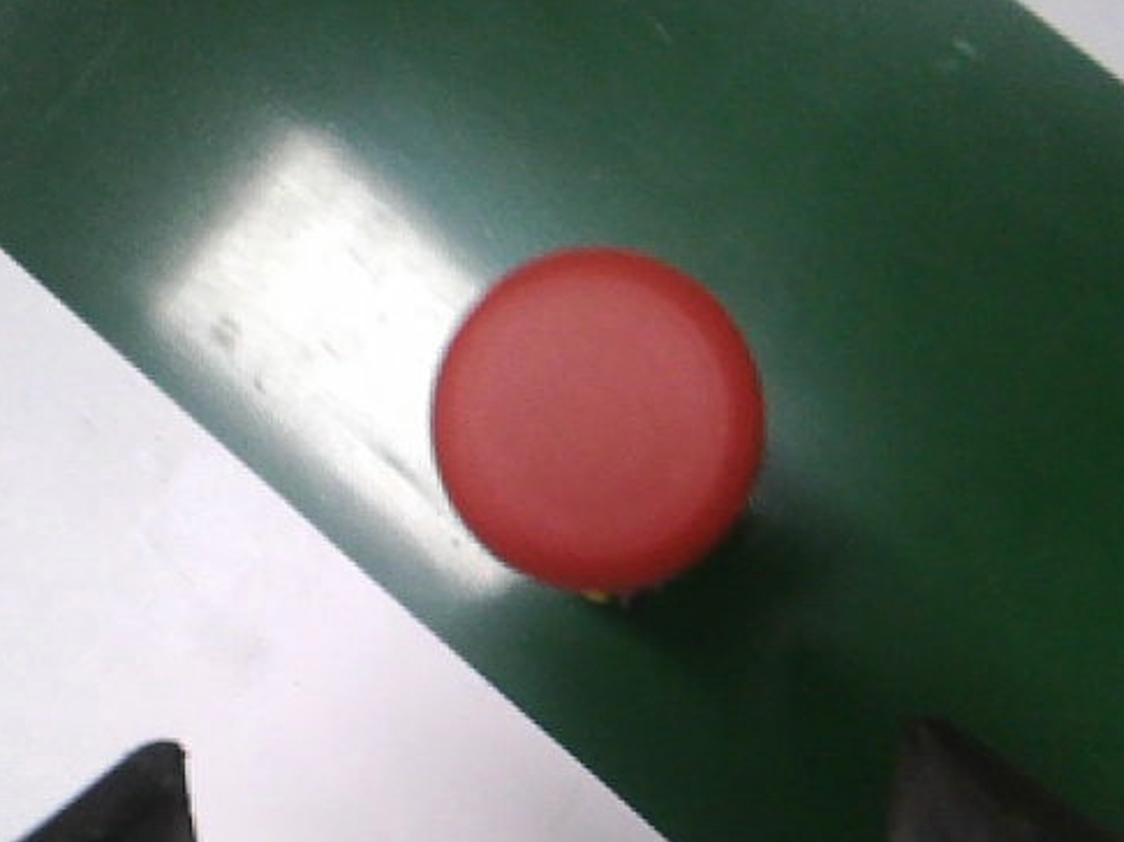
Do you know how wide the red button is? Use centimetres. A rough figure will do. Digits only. 3
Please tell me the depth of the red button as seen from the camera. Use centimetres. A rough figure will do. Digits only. 10
